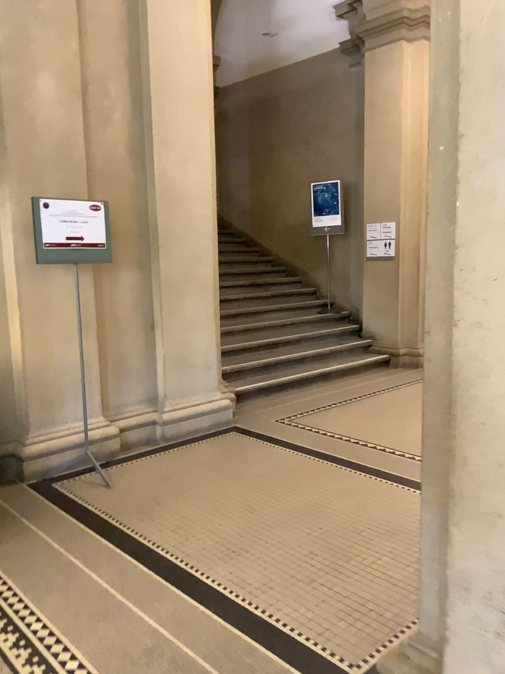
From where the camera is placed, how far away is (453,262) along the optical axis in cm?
142

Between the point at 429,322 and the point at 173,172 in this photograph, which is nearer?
the point at 429,322

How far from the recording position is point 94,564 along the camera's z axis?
275 centimetres

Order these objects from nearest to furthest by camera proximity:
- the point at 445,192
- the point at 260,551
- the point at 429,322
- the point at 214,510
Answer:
the point at 445,192
the point at 429,322
the point at 260,551
the point at 214,510

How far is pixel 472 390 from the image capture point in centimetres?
134

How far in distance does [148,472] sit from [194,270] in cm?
165

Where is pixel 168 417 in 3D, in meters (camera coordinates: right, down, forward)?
(-0.67, 0.64, 4.59)

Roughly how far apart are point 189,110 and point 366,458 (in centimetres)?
293

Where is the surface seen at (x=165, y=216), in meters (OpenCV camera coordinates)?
(-0.67, -0.93, 4.50)

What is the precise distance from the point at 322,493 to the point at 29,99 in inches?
122

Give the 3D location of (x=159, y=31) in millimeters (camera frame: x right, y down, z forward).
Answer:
(-688, -2264, 4326)

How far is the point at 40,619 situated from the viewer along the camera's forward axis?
2.35 meters

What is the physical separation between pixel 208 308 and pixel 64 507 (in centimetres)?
205

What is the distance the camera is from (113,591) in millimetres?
2516

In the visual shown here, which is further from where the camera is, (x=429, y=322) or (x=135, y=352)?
(x=135, y=352)

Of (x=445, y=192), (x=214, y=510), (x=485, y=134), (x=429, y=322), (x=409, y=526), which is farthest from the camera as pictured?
(x=214, y=510)

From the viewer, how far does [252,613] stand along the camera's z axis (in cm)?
235

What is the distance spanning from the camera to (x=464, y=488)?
4.56 ft

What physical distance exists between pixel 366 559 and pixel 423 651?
102cm

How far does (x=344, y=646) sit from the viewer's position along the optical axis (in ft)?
6.99

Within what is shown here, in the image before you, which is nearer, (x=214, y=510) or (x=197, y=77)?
(x=214, y=510)

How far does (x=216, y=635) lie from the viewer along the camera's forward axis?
2.22 meters

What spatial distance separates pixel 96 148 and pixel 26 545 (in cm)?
267
